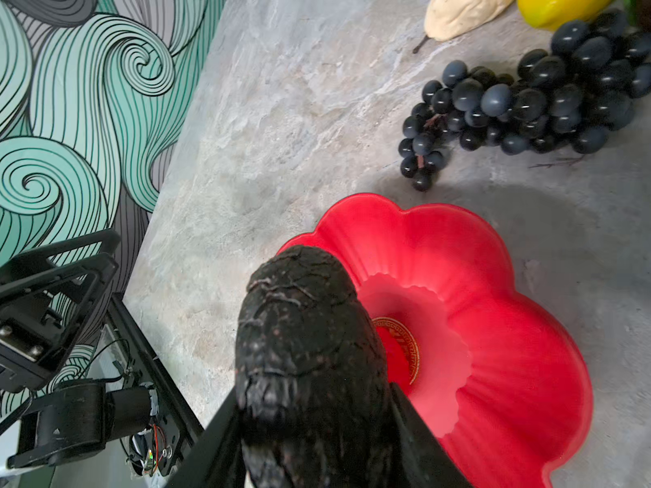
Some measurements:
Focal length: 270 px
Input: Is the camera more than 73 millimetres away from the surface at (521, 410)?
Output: yes
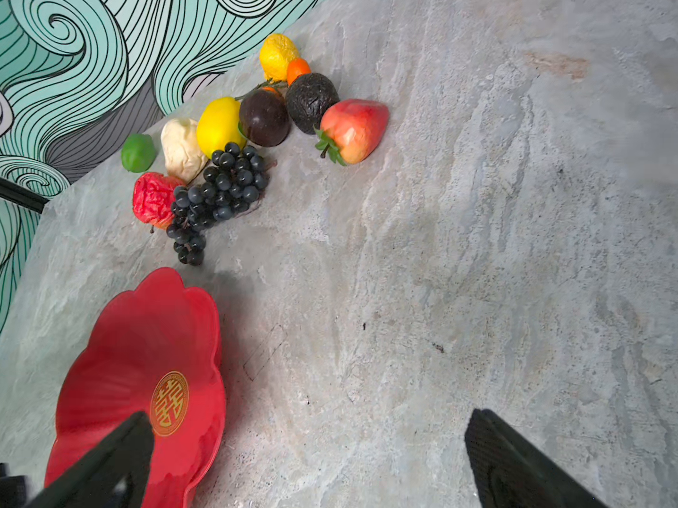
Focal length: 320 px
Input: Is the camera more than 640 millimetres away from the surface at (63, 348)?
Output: no
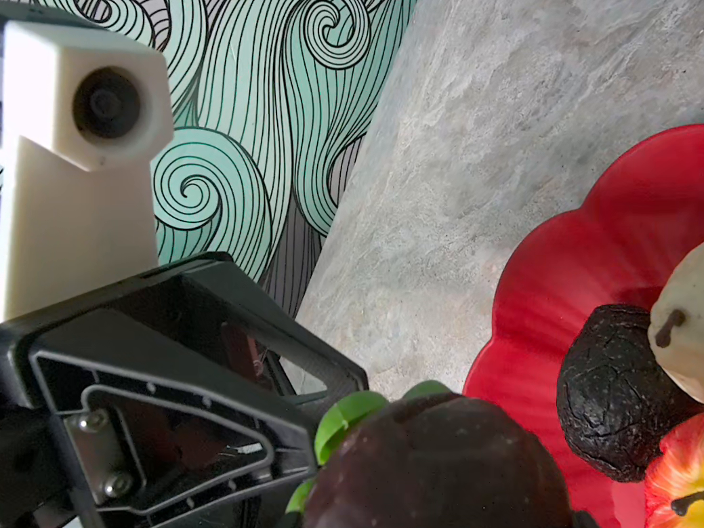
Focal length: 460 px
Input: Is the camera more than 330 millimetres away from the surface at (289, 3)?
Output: yes
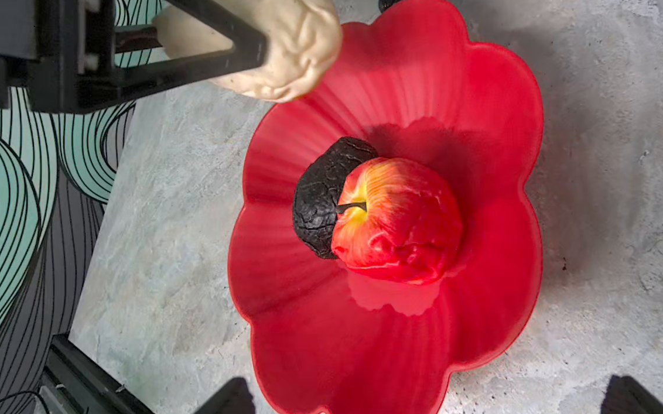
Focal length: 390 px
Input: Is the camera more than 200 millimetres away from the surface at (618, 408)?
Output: no
